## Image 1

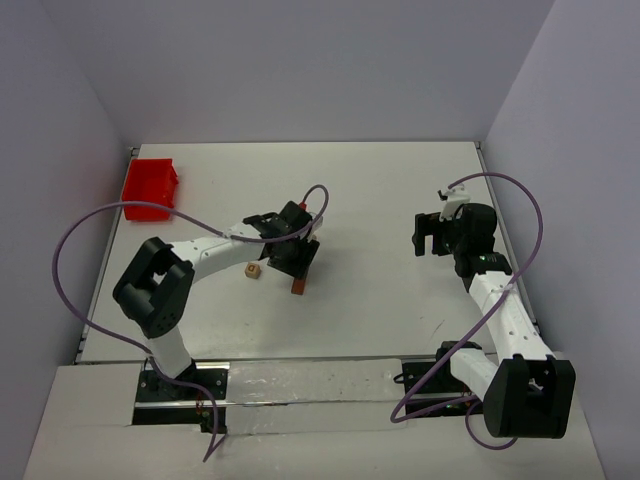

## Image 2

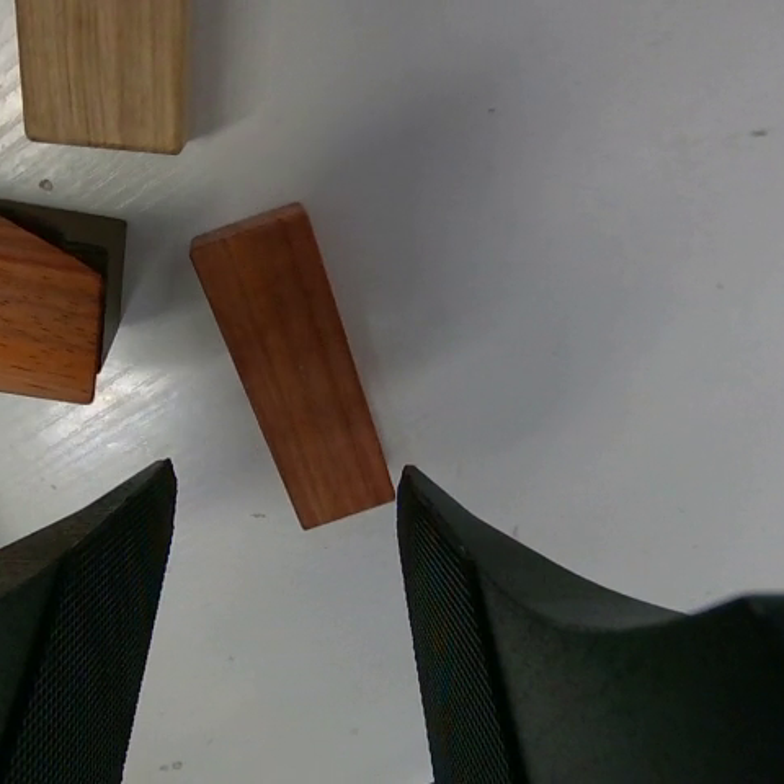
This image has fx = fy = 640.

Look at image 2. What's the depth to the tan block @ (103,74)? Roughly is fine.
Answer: 12 centimeters
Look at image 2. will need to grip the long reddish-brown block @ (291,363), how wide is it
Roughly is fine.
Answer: 3 centimeters
